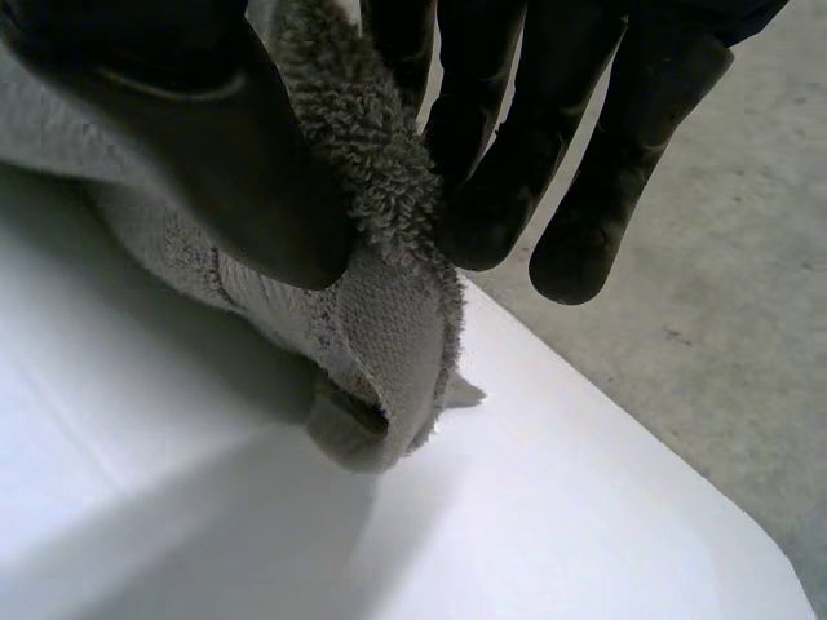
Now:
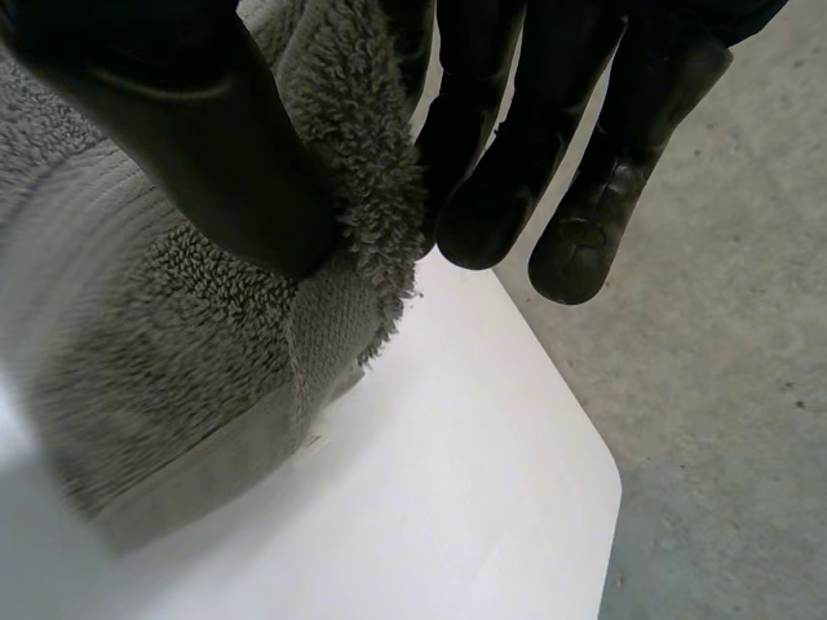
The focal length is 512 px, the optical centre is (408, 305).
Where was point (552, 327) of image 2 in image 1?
[644, 401]
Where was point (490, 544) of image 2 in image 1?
out of view
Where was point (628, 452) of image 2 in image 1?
[774, 516]
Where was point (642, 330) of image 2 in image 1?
[741, 379]
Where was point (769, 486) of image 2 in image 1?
out of view
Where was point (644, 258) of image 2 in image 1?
[717, 308]
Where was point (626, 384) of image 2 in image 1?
[743, 440]
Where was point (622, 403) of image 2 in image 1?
[746, 462]
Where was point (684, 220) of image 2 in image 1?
[745, 261]
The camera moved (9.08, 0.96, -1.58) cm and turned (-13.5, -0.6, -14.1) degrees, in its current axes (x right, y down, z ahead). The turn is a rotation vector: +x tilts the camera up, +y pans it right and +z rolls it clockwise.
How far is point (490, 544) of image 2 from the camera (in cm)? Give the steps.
In image 1: out of view, so can't triangulate
Depth by eye ≈ 40.5 cm
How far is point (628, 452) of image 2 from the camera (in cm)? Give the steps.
In image 1: (774, 516)
Lens distortion: small
With the camera's turn undone = (774, 516) rotated by (13.5, 0.6, 14.1) degrees = (708, 462)
Parallax in x = 708 - 628 = 80 px
Pixels from centre = 708 - 408 = 300 px
Depth = (focal length × move right - pixels from centre × move ahead) / parallax = (512 × 9.08 - 300 × (-1.58)) / 80 = (4648.96 - (-474)) / 80 = 5122.96 / 80 = 64.0 cm
